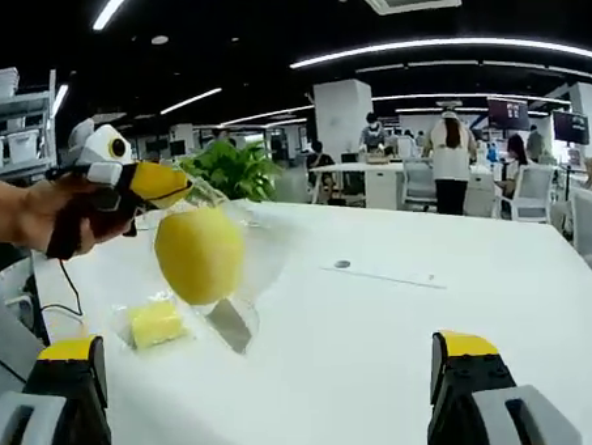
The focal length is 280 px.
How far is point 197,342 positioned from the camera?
1.276 feet

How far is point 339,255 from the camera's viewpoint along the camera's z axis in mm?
705

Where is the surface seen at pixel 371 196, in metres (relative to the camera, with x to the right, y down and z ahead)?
(0.913, -0.302, 3.217)

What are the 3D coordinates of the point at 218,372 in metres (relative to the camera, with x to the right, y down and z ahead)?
(-0.100, 0.205, 0.326)

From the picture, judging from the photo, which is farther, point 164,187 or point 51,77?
point 51,77

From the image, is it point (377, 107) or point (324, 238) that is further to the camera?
point (377, 107)

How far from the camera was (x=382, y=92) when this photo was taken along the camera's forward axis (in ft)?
18.34

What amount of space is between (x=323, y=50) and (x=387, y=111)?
2642 millimetres

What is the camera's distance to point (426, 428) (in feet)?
0.69

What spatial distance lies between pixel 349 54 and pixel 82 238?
4372mm

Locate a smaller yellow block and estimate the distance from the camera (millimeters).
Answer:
[158,323], 375 millimeters

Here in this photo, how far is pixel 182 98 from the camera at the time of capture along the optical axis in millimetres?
4745

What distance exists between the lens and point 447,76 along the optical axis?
15.515 ft

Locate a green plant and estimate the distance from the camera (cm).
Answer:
(230, 169), 84.0 cm

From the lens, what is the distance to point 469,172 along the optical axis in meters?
2.34

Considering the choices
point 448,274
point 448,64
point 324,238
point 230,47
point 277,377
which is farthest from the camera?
point 448,64

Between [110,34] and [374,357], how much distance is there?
367.7 cm

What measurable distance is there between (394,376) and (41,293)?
0.83 meters

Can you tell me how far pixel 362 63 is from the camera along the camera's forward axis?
4.45 m

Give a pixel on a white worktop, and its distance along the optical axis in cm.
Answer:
[409, 340], 36.3 cm

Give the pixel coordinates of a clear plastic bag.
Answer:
(228,255)

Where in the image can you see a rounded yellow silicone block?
(197, 253)
